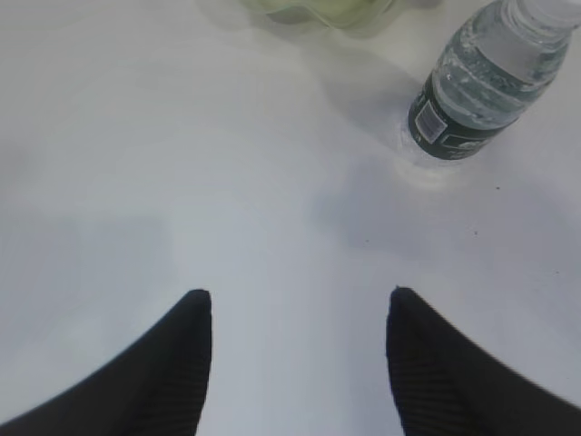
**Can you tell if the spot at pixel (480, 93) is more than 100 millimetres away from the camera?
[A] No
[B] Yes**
B

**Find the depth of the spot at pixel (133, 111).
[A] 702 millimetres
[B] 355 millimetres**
B

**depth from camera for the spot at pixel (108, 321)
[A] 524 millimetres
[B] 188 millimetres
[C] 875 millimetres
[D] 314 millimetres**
D

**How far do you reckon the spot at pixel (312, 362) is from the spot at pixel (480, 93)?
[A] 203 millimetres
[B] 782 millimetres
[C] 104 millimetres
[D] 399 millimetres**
A

